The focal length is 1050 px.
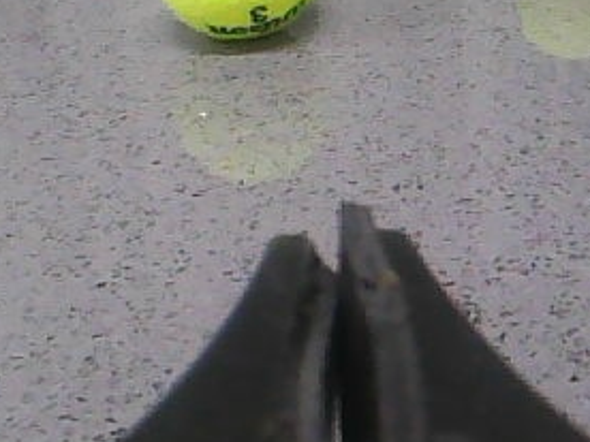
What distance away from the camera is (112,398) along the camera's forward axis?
0.243m

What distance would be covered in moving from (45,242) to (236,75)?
0.113m

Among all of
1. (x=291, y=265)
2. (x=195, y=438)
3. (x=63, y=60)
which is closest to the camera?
(x=195, y=438)

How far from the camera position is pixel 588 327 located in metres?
0.249

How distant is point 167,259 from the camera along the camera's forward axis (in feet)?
0.947

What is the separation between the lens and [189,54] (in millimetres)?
406

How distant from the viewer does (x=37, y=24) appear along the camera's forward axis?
1.477 ft

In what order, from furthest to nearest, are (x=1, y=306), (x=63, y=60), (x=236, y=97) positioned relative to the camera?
(x=63, y=60) → (x=236, y=97) → (x=1, y=306)

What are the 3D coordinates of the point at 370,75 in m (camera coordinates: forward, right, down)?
(0.376, 0.027, -0.052)

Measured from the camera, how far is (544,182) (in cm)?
30.4

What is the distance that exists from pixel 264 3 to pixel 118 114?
7.0cm

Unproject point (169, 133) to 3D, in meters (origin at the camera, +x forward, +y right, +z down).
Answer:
(0.352, -0.042, -0.029)

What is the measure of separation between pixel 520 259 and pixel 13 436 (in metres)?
0.129

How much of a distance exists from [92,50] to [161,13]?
1.68 inches

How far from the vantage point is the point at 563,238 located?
28.0cm

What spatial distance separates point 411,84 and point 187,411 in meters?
0.295

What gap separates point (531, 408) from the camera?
0.082m

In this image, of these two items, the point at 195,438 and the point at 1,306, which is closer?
the point at 195,438

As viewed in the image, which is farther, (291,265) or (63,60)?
(63,60)

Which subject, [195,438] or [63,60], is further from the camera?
[63,60]

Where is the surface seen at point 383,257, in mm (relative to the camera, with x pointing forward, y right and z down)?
(109, 9, 4)

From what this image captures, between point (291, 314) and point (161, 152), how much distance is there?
0.805ft

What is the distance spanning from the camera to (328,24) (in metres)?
0.423
